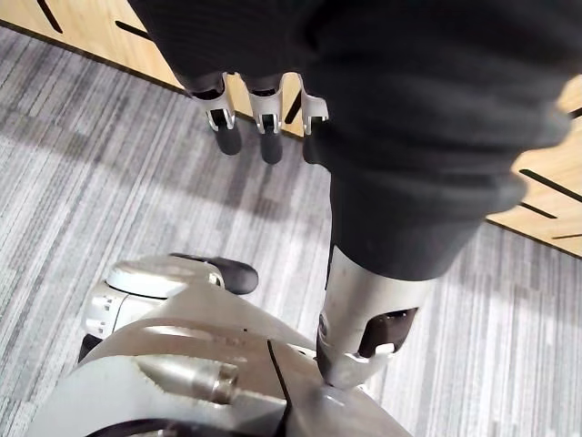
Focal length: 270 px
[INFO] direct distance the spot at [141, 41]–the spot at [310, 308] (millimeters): 634
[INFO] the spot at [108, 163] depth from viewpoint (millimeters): 592
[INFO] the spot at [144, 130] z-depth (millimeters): 616
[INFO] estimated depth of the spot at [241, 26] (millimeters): 68
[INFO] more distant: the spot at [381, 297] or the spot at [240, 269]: spot at [240, 269]
